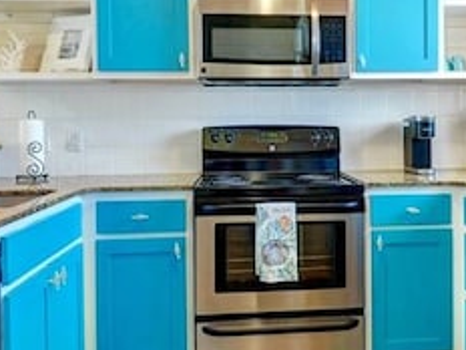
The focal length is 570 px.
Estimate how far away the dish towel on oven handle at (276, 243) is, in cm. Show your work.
Edge pixels: (274, 202), (276, 284)
True span ≈ 36.6 cm
Apparent span = √((276 - 274)² + (284 - 202)²) = 82 px
Distance from the camera = focal length · true span / apparent span = 570 · 36.6 / 82 = 254.4 cm
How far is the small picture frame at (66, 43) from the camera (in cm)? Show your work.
Edge pixels: (66, 15), (66, 72)
True span ≈ 29.5 cm
Apparent span = 72 - 15 = 57 px
Distance from the camera = focal length · true span / apparent span = 570 · 29.5 / 57 = 295.0 cm
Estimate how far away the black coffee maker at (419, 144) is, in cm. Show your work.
Edge pixels: (419, 115), (419, 173)
True span ≈ 30.3 cm
Apparent span = 173 - 115 = 58 px
Distance from the camera = focal length · true span / apparent span = 570 · 30.3 / 58 = 297.8 cm
